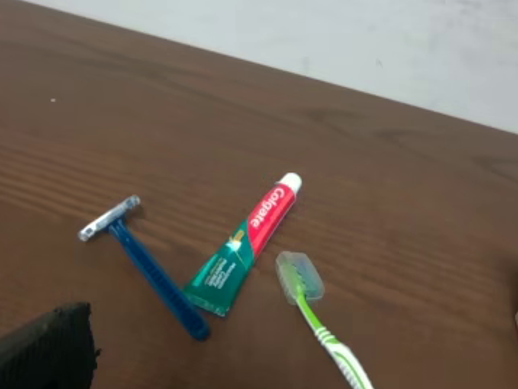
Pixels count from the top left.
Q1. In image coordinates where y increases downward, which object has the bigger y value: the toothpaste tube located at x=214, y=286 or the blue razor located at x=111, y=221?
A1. the toothpaste tube

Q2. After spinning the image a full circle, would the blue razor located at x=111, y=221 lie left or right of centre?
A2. left

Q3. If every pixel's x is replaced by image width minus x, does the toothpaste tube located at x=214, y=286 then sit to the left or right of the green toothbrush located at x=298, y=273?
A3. right

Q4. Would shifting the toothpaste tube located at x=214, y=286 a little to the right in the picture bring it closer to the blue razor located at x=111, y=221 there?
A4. no

